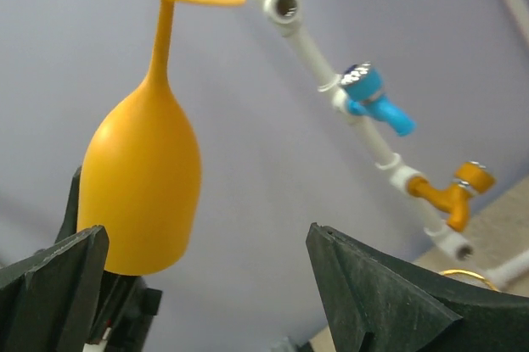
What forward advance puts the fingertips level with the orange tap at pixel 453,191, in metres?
Approximately 0.183 m

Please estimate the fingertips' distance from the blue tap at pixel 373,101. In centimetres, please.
Approximately 30.2 cm

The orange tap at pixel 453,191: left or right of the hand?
Right

